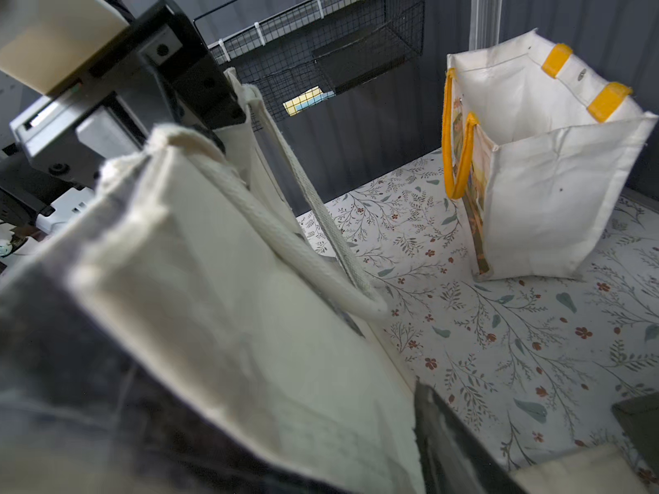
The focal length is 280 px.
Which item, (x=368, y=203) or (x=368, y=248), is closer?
(x=368, y=248)

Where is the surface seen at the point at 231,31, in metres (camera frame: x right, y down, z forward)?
(-0.186, -0.382, 0.522)

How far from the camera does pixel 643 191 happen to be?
48.6 centimetres

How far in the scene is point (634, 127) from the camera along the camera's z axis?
270mm

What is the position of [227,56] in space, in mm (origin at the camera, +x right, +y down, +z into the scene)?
(-201, -350, 542)

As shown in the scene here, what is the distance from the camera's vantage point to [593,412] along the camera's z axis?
31.5 cm

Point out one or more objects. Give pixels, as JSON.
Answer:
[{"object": "ribbed webbing handle", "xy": [319, 206]}]

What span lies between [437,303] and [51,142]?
0.470m

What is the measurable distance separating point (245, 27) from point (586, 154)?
0.577 m

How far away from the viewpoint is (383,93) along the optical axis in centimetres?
67.8

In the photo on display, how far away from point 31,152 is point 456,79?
0.519 m

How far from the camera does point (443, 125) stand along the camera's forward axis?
1.653 ft

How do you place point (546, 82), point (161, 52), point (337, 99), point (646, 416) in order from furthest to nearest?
1. point (337, 99)
2. point (546, 82)
3. point (646, 416)
4. point (161, 52)

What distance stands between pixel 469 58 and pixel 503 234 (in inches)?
12.63

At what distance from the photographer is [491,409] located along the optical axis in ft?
1.135

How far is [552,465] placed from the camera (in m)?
0.294

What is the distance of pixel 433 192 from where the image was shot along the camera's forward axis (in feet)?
2.085

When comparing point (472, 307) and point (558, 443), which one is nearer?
point (558, 443)
